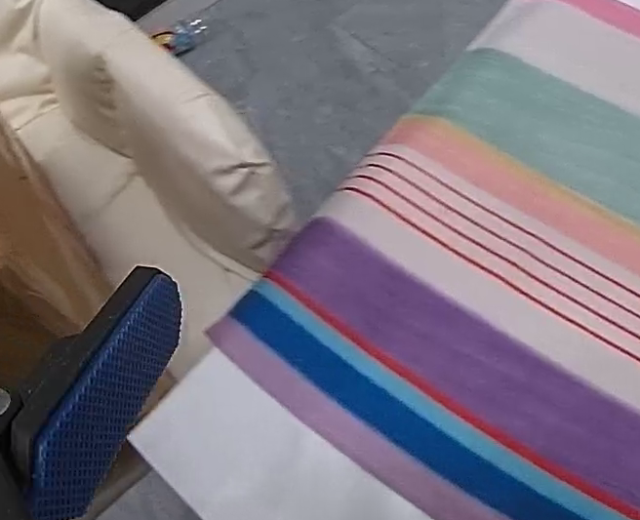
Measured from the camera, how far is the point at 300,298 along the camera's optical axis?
1.221ft

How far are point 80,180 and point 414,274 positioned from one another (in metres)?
0.320

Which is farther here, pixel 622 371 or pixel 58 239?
pixel 58 239

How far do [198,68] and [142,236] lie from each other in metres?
0.779

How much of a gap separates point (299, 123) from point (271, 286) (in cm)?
71.1

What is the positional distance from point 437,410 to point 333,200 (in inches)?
6.41

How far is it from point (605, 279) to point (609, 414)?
85mm

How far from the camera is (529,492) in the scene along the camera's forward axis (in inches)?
11.58

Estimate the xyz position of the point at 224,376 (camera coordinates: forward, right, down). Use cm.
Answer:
(36.0, -5.9, 7.2)

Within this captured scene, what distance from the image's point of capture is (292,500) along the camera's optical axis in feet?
1.050

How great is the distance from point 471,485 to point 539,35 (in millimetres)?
344

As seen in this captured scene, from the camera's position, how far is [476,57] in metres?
0.443

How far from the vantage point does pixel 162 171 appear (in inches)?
16.71

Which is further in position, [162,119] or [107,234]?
[107,234]

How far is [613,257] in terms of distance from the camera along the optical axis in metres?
0.341

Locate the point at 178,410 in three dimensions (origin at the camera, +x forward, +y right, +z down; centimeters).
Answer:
(35.5, -8.8, 9.5)

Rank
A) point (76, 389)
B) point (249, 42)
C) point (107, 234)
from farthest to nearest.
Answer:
point (249, 42)
point (107, 234)
point (76, 389)

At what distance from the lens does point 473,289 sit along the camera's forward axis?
35.3 centimetres

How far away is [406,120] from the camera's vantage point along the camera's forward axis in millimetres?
435

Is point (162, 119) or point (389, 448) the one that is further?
point (162, 119)

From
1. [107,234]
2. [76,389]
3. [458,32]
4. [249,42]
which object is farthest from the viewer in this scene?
[249,42]

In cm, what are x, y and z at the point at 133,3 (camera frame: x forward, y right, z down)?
(112.0, -40.4, -50.0)

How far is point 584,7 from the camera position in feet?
1.436
